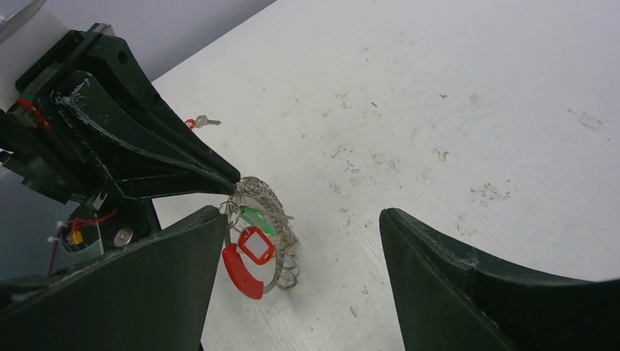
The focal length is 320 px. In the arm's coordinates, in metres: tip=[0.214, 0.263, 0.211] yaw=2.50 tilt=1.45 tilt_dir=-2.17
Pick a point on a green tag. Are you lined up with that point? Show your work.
Green tag: pixel (251, 216)
Going straight down, the gripper lands at: (364, 302)
Gap right in the image ≈ -0.070 m
Gap up in the image ≈ 0.047 m
Image right, in the arm's axes = (cos(yaw), sin(yaw)) = (cos(2.50), sin(2.50)) = (-0.801, 0.598)
Image up, in the arm's axes = (-sin(yaw), cos(yaw)) = (-0.598, -0.801)
Move = gap right * image right + gap up * image up = -0.070 * (-0.801, 0.598) + 0.047 * (-0.598, -0.801) = (0.028, -0.080) m
New position = tip + move = (0.214, 0.263) + (0.028, -0.080) = (0.242, 0.183) m
Length of the move = sqrt(0.028^2 + (-0.080)^2) = 0.085 m
Lined up (within 0.02 m)? 0.085 >= 0.02, so no
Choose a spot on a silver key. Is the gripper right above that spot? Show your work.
Silver key: pixel (203, 121)
Going straight down, the gripper lands at: (364, 302)
Gap right in the image ≈ -0.243 m
Gap up in the image ≈ 0.304 m
Image right, in the arm's axes = (cos(yaw), sin(yaw)) = (cos(2.50), sin(2.50)) = (-0.801, 0.598)
Image up, in the arm's axes = (-sin(yaw), cos(yaw)) = (-0.598, -0.801)
Move = gap right * image right + gap up * image up = -0.243 * (-0.801, 0.598) + 0.304 * (-0.598, -0.801) = (0.013, -0.389) m
New position = tip + move = (0.214, 0.263) + (0.013, -0.389) = (0.227, -0.126) m
Length of the move = sqrt(0.013^2 + (-0.389)^2) = 0.389 m
Lined up (within 0.02 m)? 0.389 >= 0.02, so no
